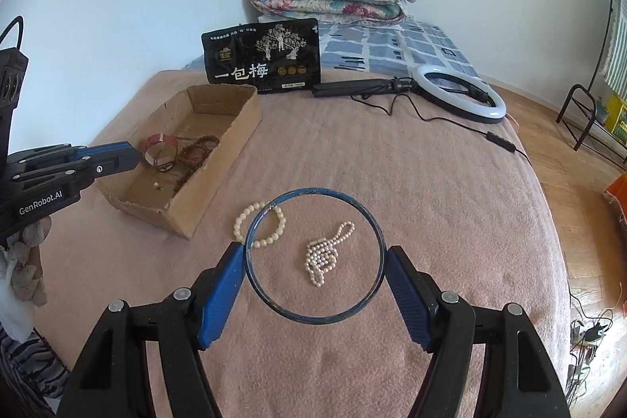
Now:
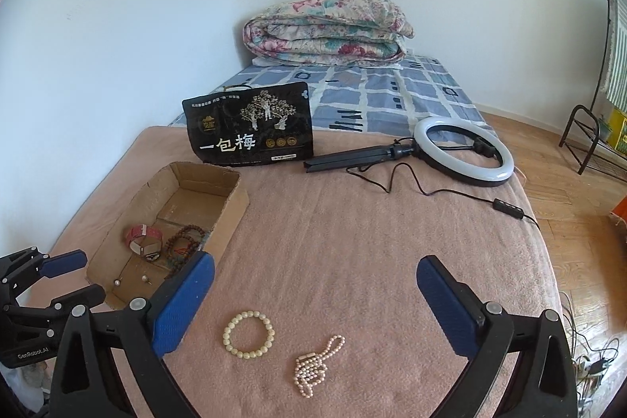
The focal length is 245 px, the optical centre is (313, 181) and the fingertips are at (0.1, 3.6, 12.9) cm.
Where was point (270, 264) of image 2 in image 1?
[281, 163]
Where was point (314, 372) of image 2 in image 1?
[325, 258]
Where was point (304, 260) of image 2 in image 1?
[314, 160]
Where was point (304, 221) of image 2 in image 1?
[313, 131]
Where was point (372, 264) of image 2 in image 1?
[376, 165]
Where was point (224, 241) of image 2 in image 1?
[237, 147]
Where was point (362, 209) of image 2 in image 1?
[366, 124]
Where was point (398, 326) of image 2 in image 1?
[404, 218]
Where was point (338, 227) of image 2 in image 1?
[345, 137]
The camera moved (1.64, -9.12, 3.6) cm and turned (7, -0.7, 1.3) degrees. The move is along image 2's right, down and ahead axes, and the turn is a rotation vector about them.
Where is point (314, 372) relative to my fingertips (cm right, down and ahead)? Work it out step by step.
Same point in image 1: (325, 258)
Lens distortion: too large to triangulate
Estimated depth ≈ 19.8 cm
Right of the camera ≈ 0.1 cm
Down from the camera ≈ 19.8 cm
Offset = (right, down, depth) - fingertips = (0.1, 19.8, 19.8) - (0.1, 3.6, 12.9) = (0.0, 16.2, 6.9) cm
Is that point where the fingertips would close? no
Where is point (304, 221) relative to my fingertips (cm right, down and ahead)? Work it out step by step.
Same point in image 1: (313, 131)
Lens distortion: small
Corrected for the turn = (313, 131) rotated by (-7, 0.7, -1.3) degrees = (315, 162)
Parallax in y = 162 - 221 = -59 px
Pixels from centre = 162 - 181 = -19 px
Depth = (focal length * move down - pixels from centre * move ahead) / parallax = (245 * (-9.12) - (-19) * 3.6) / (-59) = (-2234.4 - (-68.4)) / (-59) = -2166 / (-59) = 36.7 cm
Right of the camera = (x - centre x) * depth / focal length = (304 - 313) * 36.7 / 245 = -1.3 cm
Down from the camera = (y - centre y) * depth / focal length = (221 - 181) * 36.7 / 245 = 6.0 cm
Offset = (right, down, depth) - fingertips = (-1.3, 6.0, 36.7) - (0.1, 3.6, 12.9) = (-1.4, 2.4, 23.8) cm
Is that point where the fingertips would close? no
